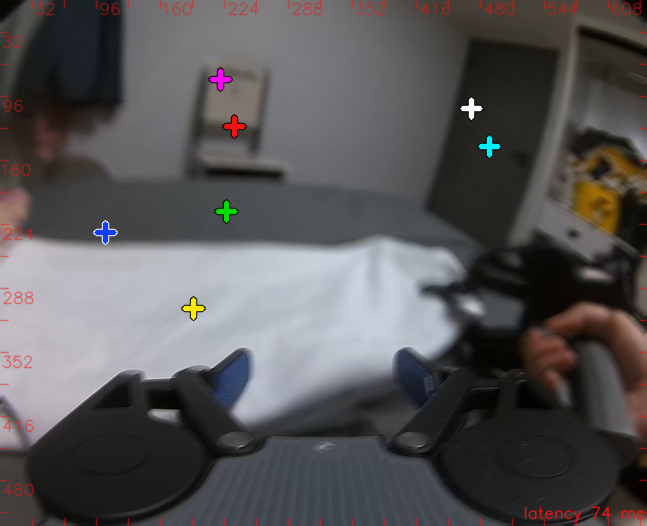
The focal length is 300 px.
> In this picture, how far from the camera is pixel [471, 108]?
2.09 meters
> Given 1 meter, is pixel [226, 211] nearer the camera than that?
yes
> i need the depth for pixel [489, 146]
2.04 meters
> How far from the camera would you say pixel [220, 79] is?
1.25 meters
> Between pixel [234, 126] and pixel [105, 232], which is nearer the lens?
pixel [105, 232]
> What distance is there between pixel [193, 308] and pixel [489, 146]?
2.61 meters
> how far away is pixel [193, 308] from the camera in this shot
0.22 meters
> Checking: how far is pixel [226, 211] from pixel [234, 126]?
1.28 meters
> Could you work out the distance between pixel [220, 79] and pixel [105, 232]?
1.42 meters
